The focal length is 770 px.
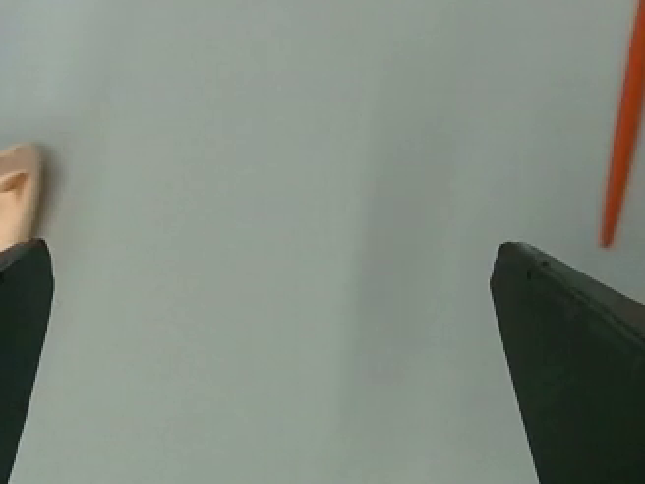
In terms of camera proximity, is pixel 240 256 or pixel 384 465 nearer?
pixel 384 465

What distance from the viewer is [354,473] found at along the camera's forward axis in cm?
30.2

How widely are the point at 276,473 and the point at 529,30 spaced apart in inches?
7.95

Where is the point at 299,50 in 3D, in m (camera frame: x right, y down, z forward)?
(-0.011, -0.088, 0.349)

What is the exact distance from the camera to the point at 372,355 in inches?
11.99

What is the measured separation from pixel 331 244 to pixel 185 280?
0.292ft

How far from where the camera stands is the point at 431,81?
30.3 centimetres

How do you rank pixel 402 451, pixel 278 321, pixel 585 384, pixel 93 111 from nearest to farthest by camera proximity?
pixel 585 384 → pixel 402 451 → pixel 278 321 → pixel 93 111

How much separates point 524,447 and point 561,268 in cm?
15.0

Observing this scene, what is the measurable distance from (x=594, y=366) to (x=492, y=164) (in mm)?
183

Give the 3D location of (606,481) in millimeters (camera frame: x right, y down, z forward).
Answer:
(37, 31, 105)

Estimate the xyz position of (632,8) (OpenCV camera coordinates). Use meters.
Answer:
(0.104, -0.078, 0.257)

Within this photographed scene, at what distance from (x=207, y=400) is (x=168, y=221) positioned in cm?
9.3

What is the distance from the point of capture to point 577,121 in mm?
265

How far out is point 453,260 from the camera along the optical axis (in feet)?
0.945

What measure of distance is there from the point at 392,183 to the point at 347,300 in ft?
0.165

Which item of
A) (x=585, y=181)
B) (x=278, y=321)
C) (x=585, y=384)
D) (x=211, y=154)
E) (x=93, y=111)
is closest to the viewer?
(x=585, y=384)

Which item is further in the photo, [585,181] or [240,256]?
[240,256]

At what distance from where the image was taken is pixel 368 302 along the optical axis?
1.013 feet

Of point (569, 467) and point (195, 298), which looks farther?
point (195, 298)

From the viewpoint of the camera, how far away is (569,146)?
0.871 feet

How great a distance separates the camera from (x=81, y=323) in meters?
0.422

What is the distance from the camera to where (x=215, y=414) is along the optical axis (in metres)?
0.351
